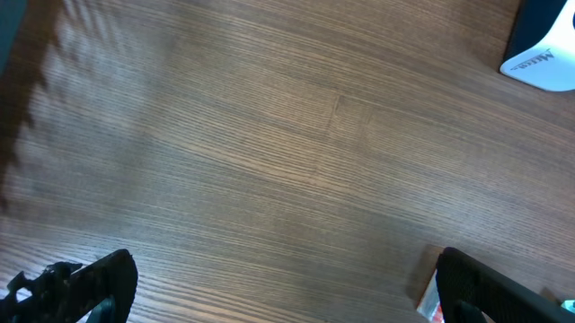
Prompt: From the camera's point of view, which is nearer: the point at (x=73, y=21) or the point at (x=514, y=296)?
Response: point at (x=514, y=296)

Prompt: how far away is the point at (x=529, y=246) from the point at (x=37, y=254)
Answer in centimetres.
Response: 50.7

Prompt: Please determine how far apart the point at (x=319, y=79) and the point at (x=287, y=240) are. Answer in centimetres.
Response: 16.4

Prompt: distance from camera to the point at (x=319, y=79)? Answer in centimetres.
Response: 29.2

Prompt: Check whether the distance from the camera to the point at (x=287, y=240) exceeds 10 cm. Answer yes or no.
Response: Yes

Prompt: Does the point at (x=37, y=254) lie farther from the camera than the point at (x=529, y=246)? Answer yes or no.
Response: No

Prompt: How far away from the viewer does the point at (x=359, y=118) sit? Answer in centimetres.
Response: 29.8

